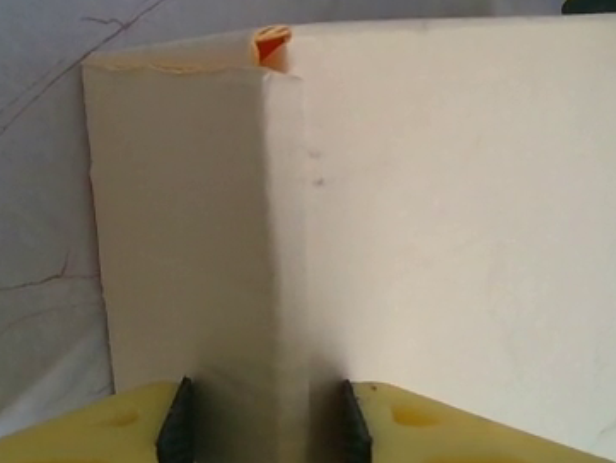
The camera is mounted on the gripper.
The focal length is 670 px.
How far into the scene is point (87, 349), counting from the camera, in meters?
approximately 0.107 meters
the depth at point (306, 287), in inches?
approximately 3.3 inches
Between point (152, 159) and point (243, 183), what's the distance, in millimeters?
approximately 16 millimeters
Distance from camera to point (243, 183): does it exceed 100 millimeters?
no
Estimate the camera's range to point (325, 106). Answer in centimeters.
approximately 8.4 centimeters
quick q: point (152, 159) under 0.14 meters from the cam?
yes
